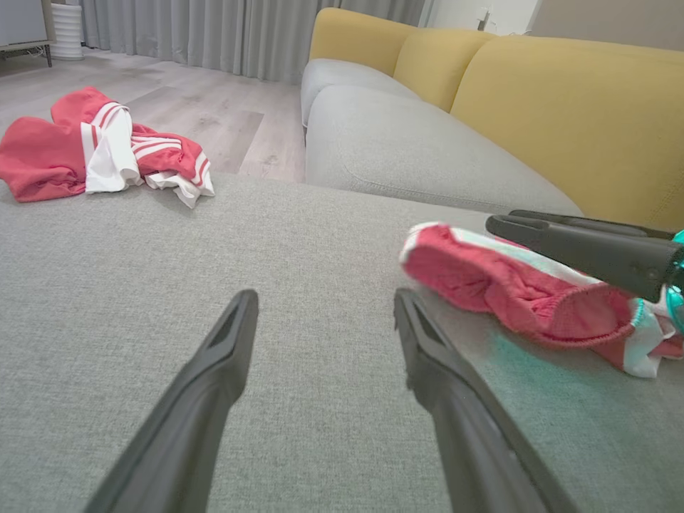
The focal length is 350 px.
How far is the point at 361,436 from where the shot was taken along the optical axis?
0.18m

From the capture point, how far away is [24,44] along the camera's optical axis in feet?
6.34

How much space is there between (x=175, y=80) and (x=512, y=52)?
236.8cm

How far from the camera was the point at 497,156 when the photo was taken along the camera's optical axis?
893 millimetres

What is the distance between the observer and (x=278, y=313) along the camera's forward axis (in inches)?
9.30

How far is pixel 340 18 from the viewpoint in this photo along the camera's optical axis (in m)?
2.49

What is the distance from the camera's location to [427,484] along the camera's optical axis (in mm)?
171

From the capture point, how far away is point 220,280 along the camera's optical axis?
251mm

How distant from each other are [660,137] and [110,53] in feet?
12.90

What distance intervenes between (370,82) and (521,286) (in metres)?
1.68

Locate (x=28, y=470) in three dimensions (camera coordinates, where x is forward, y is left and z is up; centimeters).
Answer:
(13.6, 13.8, -9.5)

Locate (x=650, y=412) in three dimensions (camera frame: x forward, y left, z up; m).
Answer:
(0.238, -0.215, -0.108)

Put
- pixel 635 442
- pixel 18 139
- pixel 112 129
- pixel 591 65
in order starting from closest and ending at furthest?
pixel 635 442 < pixel 18 139 < pixel 112 129 < pixel 591 65

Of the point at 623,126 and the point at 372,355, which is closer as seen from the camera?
the point at 372,355

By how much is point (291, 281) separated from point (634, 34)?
146.7 cm

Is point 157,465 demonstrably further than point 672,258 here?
No

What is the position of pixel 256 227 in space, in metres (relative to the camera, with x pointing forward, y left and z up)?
(0.320, 0.078, 0.027)

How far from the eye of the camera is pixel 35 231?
259mm

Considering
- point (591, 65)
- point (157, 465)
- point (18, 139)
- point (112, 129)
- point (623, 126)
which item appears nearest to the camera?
point (157, 465)

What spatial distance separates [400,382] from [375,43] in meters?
2.82

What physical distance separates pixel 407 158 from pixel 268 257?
50.9cm

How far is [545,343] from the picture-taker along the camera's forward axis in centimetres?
26.2

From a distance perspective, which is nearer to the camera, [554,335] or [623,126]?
[554,335]
